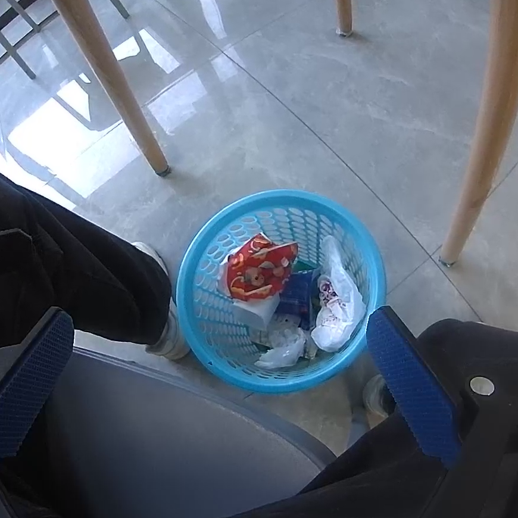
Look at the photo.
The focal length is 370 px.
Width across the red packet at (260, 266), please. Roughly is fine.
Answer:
10 cm.
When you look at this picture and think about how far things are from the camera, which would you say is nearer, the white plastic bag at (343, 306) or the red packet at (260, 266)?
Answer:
The white plastic bag.
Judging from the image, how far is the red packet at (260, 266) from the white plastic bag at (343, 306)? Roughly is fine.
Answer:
14 cm.
